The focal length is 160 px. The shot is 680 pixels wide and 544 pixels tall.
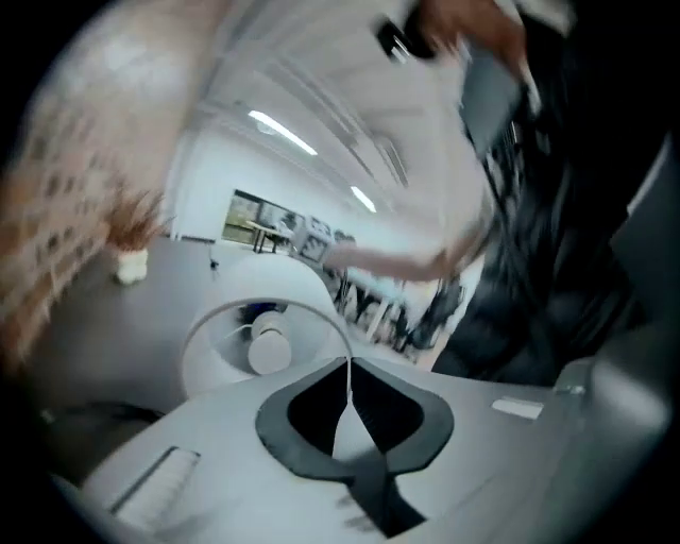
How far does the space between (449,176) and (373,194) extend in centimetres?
180.0

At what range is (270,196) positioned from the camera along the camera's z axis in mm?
3643

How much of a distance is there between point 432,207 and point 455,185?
107.8 centimetres

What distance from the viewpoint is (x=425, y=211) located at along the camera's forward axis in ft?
12.310

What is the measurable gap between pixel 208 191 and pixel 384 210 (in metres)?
4.518

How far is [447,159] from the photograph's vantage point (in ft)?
6.233

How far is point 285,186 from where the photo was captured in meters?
3.818

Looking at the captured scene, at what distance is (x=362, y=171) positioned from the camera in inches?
112.33

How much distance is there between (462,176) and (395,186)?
1280 millimetres

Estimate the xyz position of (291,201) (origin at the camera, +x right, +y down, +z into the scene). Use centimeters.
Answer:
(-150.7, -206.1, 418.1)

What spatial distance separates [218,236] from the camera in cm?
305.3

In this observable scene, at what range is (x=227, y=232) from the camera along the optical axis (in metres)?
3.203

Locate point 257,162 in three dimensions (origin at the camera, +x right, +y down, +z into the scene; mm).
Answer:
(-2002, -2576, 2969)

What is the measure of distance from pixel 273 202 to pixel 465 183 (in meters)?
4.275

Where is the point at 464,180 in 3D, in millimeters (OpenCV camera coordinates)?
(2000, -1575, 2082)

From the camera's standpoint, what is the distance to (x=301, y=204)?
4.455 meters

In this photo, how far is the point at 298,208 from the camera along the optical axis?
4.446 m
